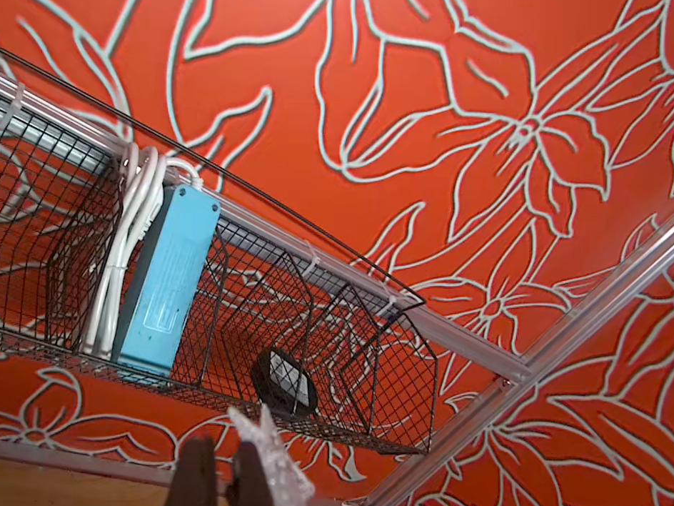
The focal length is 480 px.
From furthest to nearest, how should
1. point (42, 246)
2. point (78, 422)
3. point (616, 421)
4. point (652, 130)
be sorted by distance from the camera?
1. point (616, 421)
2. point (652, 130)
3. point (78, 422)
4. point (42, 246)

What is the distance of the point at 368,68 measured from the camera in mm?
486

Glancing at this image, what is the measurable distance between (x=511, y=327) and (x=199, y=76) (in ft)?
2.217

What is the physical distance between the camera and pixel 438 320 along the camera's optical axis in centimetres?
76.9

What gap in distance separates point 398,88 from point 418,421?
625 millimetres

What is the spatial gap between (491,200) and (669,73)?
25.0 centimetres

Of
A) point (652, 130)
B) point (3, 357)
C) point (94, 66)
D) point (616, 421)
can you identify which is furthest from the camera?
point (616, 421)

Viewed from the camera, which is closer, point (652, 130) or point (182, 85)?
point (182, 85)

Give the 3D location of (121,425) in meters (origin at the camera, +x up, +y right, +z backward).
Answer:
(-0.223, -0.299, -0.641)

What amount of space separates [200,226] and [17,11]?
22.1cm

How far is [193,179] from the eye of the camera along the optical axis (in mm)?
416

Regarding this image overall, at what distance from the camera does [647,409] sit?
0.864m

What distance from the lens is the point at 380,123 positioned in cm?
53.1

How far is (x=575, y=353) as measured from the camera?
942mm

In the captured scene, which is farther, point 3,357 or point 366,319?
point 366,319

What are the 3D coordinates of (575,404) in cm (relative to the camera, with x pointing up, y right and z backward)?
(-22.2, 36.7, -92.3)

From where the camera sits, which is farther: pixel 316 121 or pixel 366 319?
pixel 366 319

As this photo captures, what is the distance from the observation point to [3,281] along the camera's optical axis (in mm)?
444

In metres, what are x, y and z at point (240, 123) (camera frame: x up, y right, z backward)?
(0.120, -0.096, -0.458)

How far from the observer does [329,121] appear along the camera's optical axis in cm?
50.1

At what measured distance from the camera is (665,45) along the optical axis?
0.646 metres

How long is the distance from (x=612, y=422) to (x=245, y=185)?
697 millimetres

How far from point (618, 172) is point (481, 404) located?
17.51 inches
